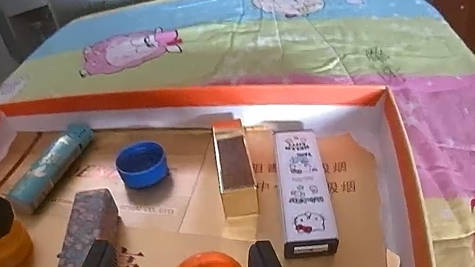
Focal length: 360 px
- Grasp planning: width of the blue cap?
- 30 mm
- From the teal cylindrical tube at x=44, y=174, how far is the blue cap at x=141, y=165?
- 65 mm
